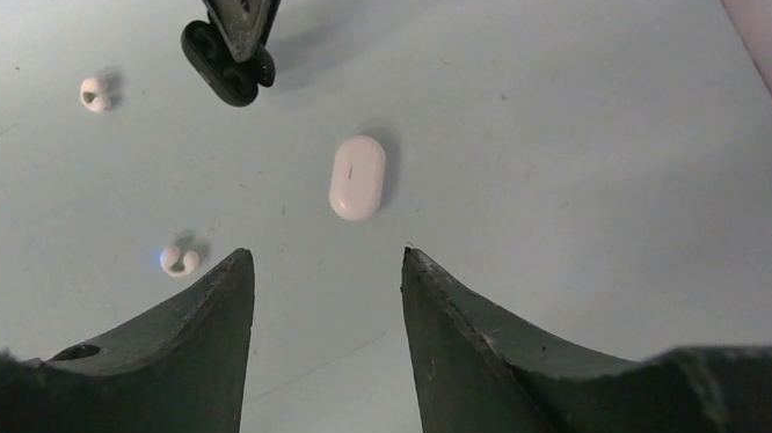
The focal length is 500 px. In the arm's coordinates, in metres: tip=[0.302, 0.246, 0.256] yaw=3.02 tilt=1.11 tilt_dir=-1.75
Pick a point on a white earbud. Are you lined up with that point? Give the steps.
White earbud: at (170, 256)
Where the gripper would land if lowered vertically: (291, 292)
Error right in the image ≈ -0.090 m
Error up in the image ≈ 0.025 m
Image right, in the arm's axes = (cos(yaw), sin(yaw)) = (cos(3.02), sin(3.02)) = (-0.993, 0.121)
Image up, in the arm's axes = (-sin(yaw), cos(yaw)) = (-0.121, -0.993)
Move = error right · image right + error up · image up = -0.090 · (-0.993, 0.121) + 0.025 · (-0.121, -0.993) = (0.086, -0.036) m
Goal = tip + move = (0.302, 0.246) + (0.086, -0.036) = (0.388, 0.210) m
Distance to move = √(0.086² + (-0.036)²) = 0.093 m
Lined up (within 0.02 m)? 0.093 ≥ 0.02, so no
